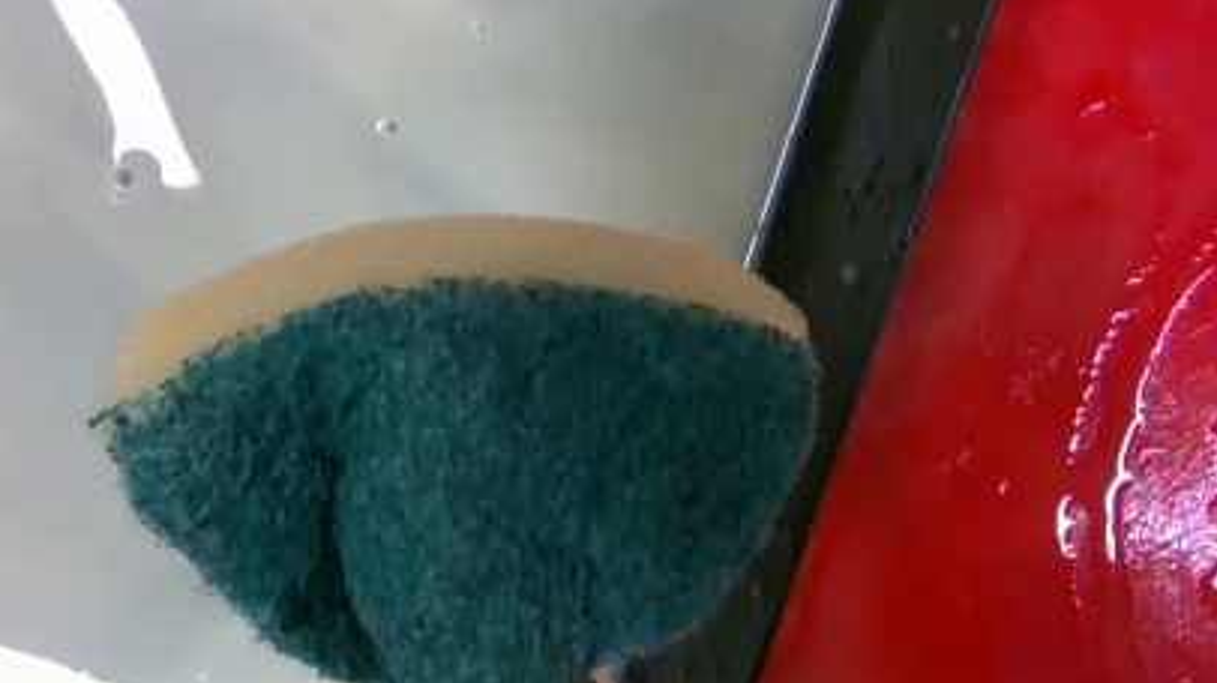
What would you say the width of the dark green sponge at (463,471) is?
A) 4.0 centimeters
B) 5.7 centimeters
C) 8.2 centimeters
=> A) 4.0 centimeters
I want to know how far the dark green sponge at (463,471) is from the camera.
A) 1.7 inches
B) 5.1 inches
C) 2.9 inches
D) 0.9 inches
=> C) 2.9 inches
